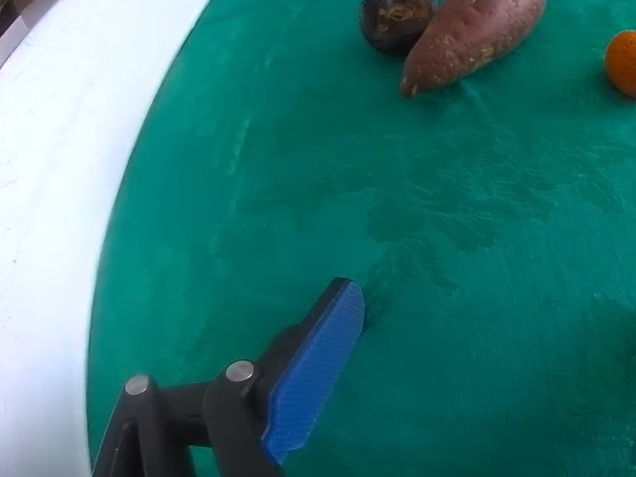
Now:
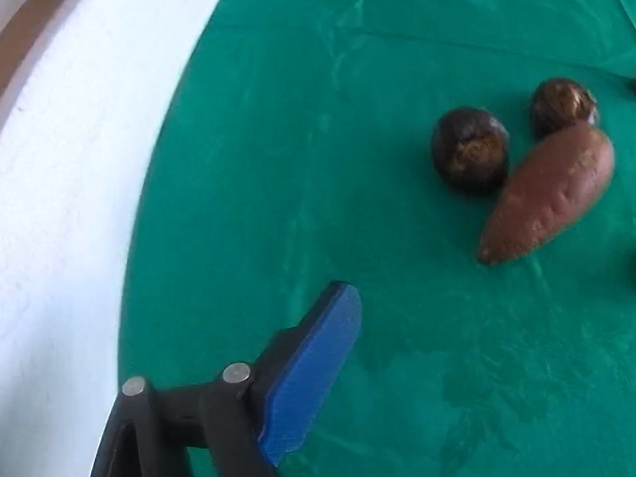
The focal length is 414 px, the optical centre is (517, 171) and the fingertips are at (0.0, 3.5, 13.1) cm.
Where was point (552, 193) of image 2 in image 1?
[460, 10]
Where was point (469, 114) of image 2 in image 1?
out of view
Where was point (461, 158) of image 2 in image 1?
[384, 21]
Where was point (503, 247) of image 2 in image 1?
[419, 69]
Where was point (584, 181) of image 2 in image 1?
out of view
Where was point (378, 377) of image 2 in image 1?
[303, 223]
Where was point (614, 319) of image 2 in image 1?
[578, 134]
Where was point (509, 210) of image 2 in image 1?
[423, 37]
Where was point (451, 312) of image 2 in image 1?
[383, 153]
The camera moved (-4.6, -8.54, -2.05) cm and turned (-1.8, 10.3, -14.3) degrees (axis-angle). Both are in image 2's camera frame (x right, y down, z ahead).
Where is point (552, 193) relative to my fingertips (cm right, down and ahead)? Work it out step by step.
Same point in image 1: (460, 10)
Lens distortion: small
With the camera's turn undone = (460, 10) rotated by (1.8, -10.3, 14.3) degrees = (427, -30)
Disparity in y = -30 − 193 = -223 px
Pixels from centre = -30 − 171 = -201 px
Depth = (focal length × move down − pixels from centre × move ahead) / disparity = (414 × (-8.54) − (-201) × (-2.05)) / (-223) = (-3535.56 − 412.05) / (-223) = -3947.61 / (-223) = 17.7 cm
Right of the camera = (x − centre x) × depth / focal length = (552 − 517) × 17.7 / 414 = 1.5 cm
Down from the camera = (y − centre y) × depth / focal length = (193 − 171) × 17.7 / 414 = 0.9 cm
Offset = (right, down, depth) − fingertips = (1.5, 0.9, 17.7) − (0.0, 3.5, 13.1) = (1.5, -2.6, 4.6) cm
Between the fingers? no
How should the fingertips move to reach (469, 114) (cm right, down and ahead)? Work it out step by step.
Same point in image 1: out of view, so can't triangulate
Depth ≈ 18.6 cm
Right of the camera = (x − centre x) × depth / focal length = (469 − 517) × 18.6 / 414 = -2.2 cm
Down from the camera = (y − centre y) × depth / focal length = (114 − 171) × 18.6 / 414 = -2.6 cm
Offset = (right, down, depth) − fingertips = (-2.2, -2.6, 18.6) − (0.0, 3.5, 13.1) = (-2.2, -6.1, 5.5) cm
Between the fingers? no
